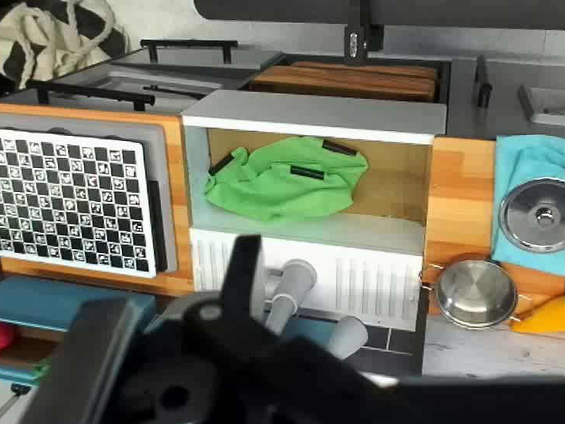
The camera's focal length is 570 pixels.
depth to the surface at <135, 67> - 1072 millimeters
depth to the surface at <357, 297> - 770 millimeters
depth to the surface at <188, 270> - 841 millimeters
depth to the surface at <101, 190> - 780 millimeters
